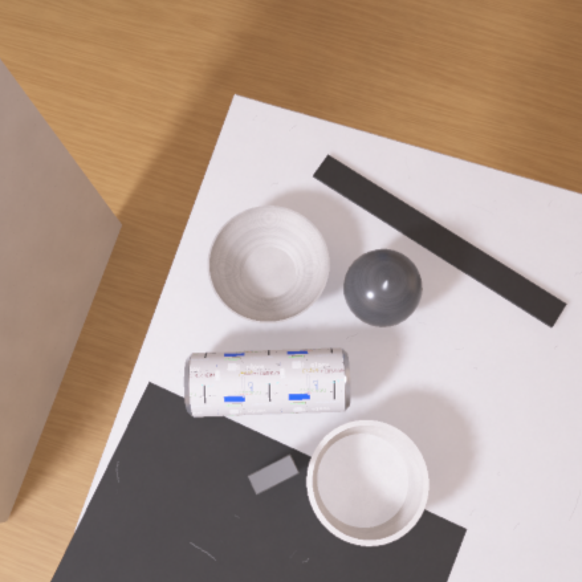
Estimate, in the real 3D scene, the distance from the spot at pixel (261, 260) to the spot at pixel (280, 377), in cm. 12.3
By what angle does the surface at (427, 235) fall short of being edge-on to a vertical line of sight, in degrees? 90
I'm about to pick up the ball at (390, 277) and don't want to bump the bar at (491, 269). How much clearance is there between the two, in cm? 3.5
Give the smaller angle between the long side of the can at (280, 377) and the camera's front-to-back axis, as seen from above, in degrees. 88
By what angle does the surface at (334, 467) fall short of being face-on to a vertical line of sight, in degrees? 0
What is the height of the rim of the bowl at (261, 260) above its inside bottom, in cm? 3.0
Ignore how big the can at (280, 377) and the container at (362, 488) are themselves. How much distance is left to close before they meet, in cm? 1.1
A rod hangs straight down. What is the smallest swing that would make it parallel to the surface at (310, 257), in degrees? 45
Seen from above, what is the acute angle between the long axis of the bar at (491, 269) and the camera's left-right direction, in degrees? 34
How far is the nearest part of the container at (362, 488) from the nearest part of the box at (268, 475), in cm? 0.7
